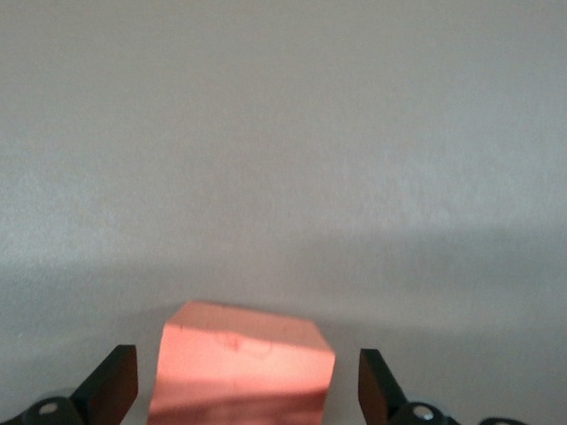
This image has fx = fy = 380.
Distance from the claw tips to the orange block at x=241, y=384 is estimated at 4.0 cm.
